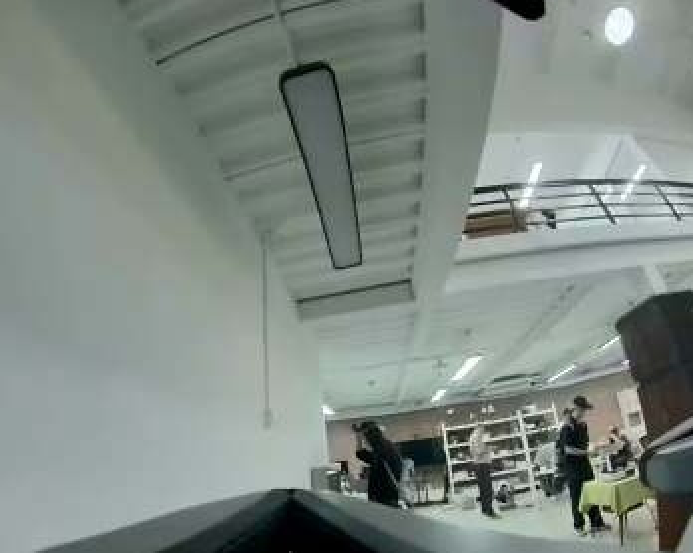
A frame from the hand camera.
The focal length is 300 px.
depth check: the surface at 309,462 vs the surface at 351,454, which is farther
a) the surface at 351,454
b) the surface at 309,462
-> a
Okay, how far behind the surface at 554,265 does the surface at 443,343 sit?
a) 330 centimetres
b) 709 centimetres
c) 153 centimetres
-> c
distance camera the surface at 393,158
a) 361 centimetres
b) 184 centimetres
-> b
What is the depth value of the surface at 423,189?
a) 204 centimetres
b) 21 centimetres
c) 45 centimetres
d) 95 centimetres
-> a
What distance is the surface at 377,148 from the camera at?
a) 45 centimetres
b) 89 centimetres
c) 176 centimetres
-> c
